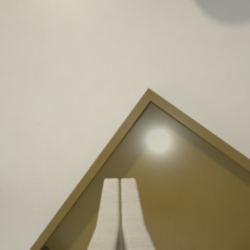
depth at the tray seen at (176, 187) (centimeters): 16.1
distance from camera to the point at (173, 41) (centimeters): 16.4
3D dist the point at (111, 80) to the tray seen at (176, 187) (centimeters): 9.9
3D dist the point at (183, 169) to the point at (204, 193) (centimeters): 2.3
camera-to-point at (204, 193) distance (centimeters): 15.8
